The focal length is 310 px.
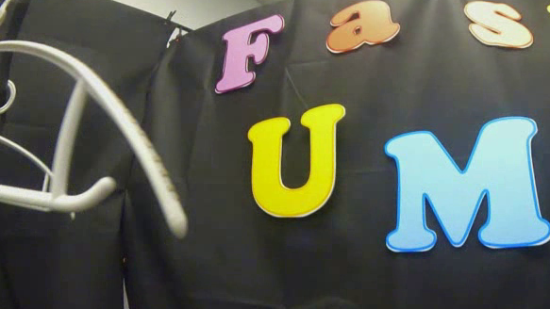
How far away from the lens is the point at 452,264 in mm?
488

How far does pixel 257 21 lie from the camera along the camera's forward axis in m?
1.064

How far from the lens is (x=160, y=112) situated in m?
1.129

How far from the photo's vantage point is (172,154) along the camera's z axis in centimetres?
104.7

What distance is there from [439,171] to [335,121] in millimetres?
294

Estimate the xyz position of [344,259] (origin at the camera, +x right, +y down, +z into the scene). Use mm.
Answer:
(148, 262, 613)

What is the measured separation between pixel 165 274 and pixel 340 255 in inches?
23.60

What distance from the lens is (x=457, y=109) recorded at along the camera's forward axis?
1.920ft

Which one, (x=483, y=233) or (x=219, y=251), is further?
(x=219, y=251)

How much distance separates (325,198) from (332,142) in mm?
156

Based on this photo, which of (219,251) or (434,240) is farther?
(219,251)

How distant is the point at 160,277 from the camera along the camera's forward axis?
877mm

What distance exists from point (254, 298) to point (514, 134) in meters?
0.766

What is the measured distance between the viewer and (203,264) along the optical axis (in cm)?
80.9

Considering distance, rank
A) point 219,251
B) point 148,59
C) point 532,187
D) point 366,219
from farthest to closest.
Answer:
1. point 148,59
2. point 219,251
3. point 366,219
4. point 532,187

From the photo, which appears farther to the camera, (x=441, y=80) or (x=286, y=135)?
(x=286, y=135)

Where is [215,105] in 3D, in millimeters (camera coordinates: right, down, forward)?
(-207, -189, 1012)

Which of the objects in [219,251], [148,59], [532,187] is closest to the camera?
[532,187]

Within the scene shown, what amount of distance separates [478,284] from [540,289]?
138 mm

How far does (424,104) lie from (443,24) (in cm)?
31.4

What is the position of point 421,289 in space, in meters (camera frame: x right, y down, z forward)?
(0.290, 0.313, 0.505)

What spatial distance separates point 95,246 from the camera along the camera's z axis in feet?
3.027

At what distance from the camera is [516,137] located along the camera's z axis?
1.585 ft
